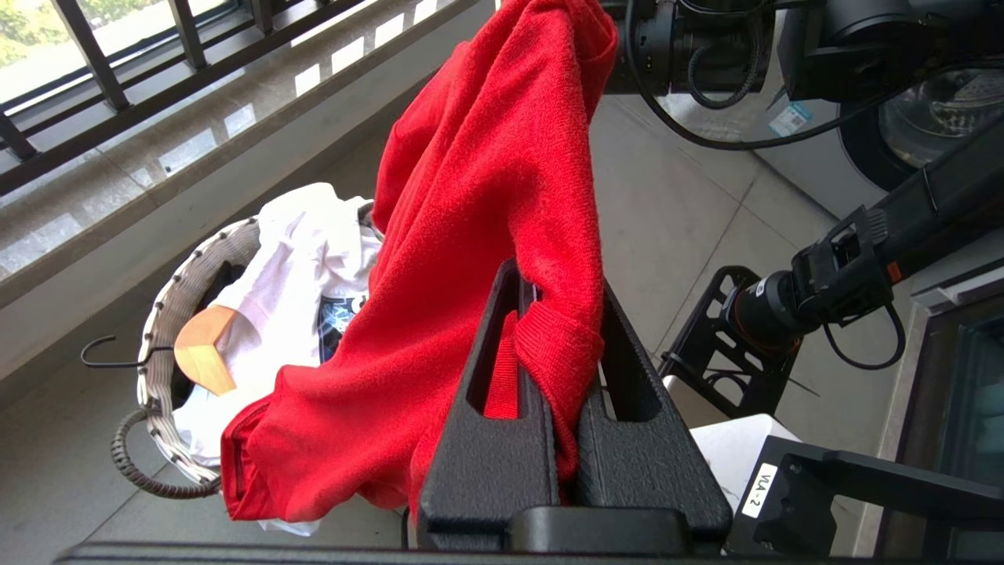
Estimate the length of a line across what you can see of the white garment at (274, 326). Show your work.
Actual size ≈ 14.8 cm
Opposite edges: (218, 297), (319, 350)
Size in pixels = √((319 − 218)² + (350 − 297)²) = 114 px
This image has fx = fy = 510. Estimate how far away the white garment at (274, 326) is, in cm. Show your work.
Depth = focal length × actual size / size in pixels = 510 × 14.8 / 114 = 66.2 cm
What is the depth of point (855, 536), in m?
1.192
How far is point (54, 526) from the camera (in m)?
0.785
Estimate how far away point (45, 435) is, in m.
0.825
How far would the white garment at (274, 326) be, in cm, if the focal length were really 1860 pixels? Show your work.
Depth = focal length × actual size / size in pixels = 1860 × 14.8 / 114 = 241.5 cm
